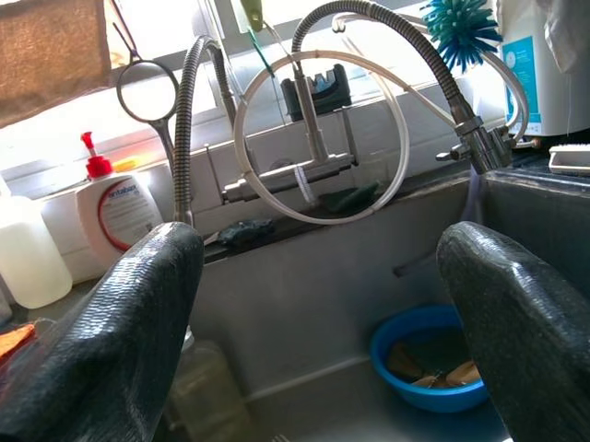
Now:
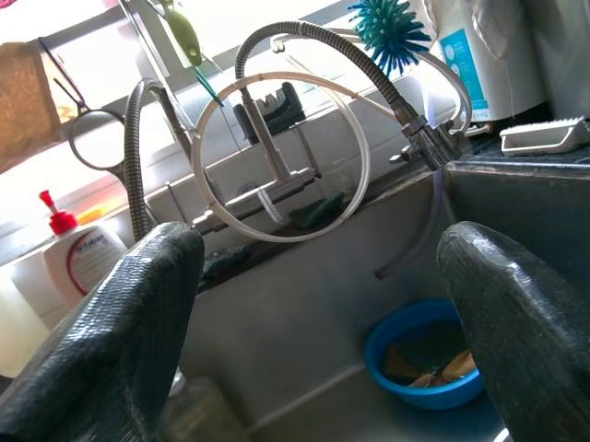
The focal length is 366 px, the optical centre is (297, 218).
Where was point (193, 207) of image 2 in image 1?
[227, 173]
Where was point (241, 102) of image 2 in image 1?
[290, 77]
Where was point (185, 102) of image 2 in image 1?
[238, 67]
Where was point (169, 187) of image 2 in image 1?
[207, 149]
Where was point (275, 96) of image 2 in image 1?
[324, 76]
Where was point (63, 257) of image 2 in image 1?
[94, 200]
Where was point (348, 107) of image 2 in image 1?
[395, 99]
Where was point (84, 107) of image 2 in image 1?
[136, 56]
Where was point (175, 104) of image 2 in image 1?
[228, 67]
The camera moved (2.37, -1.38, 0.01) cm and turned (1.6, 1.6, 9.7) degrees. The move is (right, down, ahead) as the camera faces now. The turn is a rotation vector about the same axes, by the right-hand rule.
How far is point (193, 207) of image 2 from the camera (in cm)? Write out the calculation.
Same point in image 1: (227, 173)
Lens distortion: small
With the camera's turn undone = (227, 173) rotated by (-1.6, -1.6, -9.7) degrees = (211, 196)
Shift in x = 211 − 193 = 18 px
Pixels from centre = 211 − 297 = -86 px
Depth = (focal length × move right − pixels from centre × move ahead) ÷ shift = (366 × 2.37 − (-86) × 0.01) ÷ 18 = (867.42 − (-0.86)) ÷ 18 = 868.28 ÷ 18 = 48.2 cm
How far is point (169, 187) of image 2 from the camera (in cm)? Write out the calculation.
Same point in image 1: (207, 149)
Lens distortion: small
With the camera's turn undone = (207, 149) rotated by (-1.6, -1.6, -9.7) degrees = (187, 176)
Shift in x = 187 − 169 = 18 px
Pixels from centre = 187 − 297 = -110 px
Depth = (focal length × move right − pixels from centre × move ahead) ÷ shift = (366 × 2.37 − (-110) × 0.01) ÷ 18 = (867.42 − (-1.1)) ÷ 18 = 868.52 ÷ 18 = 48.3 cm
